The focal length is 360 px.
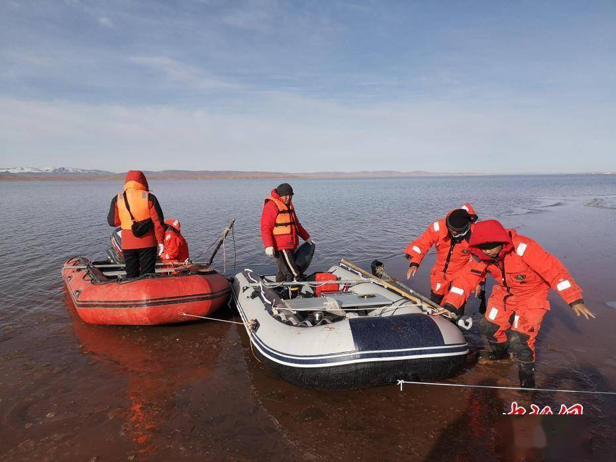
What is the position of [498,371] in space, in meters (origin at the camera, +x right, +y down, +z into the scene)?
(2.02, 1.49, 3.82)

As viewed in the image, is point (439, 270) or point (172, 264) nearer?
point (439, 270)

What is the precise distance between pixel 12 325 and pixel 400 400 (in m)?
5.42

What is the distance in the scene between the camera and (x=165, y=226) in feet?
18.8

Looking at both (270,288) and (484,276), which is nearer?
(484,276)

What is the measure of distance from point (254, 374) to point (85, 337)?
2.58m

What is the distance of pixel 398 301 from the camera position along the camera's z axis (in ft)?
14.0

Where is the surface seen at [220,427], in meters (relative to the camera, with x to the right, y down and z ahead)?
(-0.75, 1.69, 3.09)

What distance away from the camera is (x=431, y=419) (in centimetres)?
312

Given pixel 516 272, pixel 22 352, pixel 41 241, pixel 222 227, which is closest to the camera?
pixel 516 272

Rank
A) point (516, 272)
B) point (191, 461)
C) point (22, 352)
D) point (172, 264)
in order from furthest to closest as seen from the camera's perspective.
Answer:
point (172, 264) → point (22, 352) → point (516, 272) → point (191, 461)

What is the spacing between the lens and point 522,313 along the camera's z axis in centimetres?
330

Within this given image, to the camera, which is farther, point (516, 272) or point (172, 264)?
point (172, 264)

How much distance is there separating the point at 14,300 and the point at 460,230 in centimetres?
713

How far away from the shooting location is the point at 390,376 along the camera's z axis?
129 inches

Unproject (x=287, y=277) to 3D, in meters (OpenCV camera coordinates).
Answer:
(-0.31, 0.68, 5.30)

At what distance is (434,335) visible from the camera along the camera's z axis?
3357mm

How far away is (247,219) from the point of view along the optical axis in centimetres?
1650

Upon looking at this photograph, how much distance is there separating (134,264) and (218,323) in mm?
1470

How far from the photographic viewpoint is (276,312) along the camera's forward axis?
419 centimetres

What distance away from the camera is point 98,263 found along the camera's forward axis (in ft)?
22.7

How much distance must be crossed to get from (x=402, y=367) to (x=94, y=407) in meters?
2.89

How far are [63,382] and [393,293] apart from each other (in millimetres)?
3821
